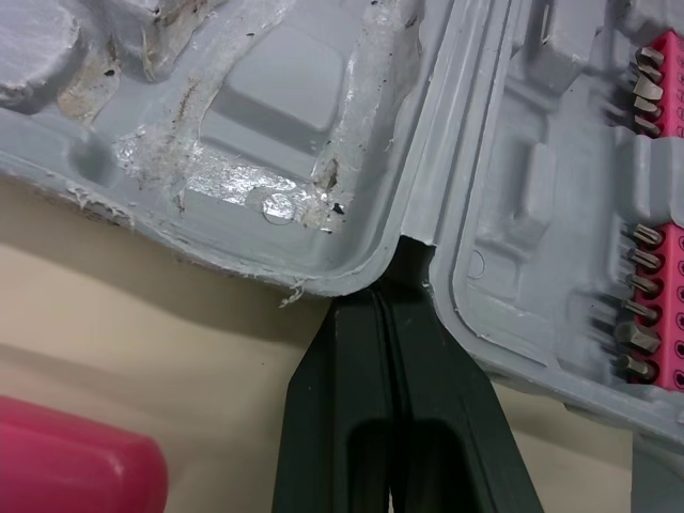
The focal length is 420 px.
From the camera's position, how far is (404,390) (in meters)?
0.062

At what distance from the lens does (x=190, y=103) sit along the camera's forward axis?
0.100 m

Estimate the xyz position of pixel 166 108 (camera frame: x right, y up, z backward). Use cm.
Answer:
(-4.0, 3.5, -9.7)

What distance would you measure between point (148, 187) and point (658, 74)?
0.166 m

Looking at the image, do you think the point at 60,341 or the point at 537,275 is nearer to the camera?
the point at 60,341

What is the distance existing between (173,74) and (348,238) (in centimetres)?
5.7

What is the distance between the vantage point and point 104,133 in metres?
0.090

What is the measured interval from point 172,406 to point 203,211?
0.043m

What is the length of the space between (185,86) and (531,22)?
10.6 cm

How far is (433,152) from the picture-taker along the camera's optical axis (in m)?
0.095

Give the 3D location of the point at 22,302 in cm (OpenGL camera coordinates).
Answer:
(-6.5, -0.9, -8.6)

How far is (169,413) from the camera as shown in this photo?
0.290 feet

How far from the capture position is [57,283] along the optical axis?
0.288 ft

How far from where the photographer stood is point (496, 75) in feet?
0.347

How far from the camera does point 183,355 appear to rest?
91mm

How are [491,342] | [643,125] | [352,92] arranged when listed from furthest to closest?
[643,125] → [352,92] → [491,342]

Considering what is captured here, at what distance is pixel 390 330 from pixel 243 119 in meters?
0.064

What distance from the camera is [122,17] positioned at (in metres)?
0.091

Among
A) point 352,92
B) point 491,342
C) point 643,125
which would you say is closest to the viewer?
point 491,342

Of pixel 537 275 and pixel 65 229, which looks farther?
pixel 537 275

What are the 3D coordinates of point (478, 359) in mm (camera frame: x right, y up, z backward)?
(27, -20, -82)

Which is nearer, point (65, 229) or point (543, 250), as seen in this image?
point (65, 229)

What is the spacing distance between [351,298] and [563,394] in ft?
0.172
